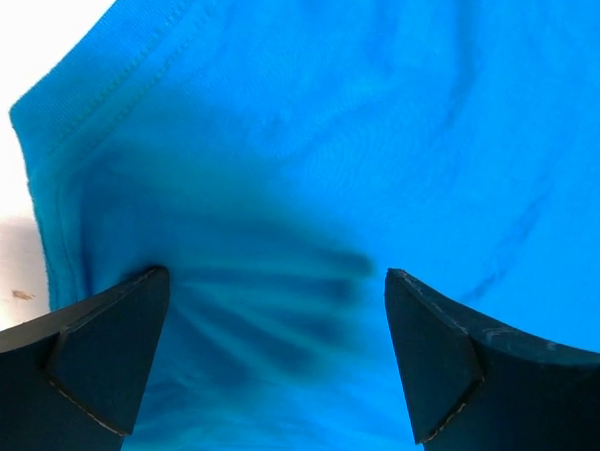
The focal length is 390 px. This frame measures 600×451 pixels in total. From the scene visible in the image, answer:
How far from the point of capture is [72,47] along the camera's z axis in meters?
0.116

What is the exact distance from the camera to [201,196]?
0.139 m

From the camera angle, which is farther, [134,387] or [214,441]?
[214,441]

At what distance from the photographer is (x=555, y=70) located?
0.166m

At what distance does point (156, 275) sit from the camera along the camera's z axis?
0.137 m

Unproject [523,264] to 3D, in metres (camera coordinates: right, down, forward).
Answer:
(0.113, 0.020, 0.199)

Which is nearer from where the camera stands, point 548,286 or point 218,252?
point 218,252

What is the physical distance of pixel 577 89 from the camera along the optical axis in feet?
0.563

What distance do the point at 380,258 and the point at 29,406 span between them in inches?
5.36

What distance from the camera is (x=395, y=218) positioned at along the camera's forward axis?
0.168 m

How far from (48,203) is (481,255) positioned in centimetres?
18.4

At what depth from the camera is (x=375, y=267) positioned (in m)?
0.173

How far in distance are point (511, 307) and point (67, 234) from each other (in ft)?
0.691

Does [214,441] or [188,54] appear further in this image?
[214,441]

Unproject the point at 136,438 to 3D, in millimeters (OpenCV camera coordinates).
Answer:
(-73, 95, 168)

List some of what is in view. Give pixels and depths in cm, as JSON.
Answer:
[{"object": "blue cloth", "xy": [326, 169], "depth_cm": 15.1}]

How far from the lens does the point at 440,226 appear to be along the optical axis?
0.177m

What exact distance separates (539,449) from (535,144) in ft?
0.493
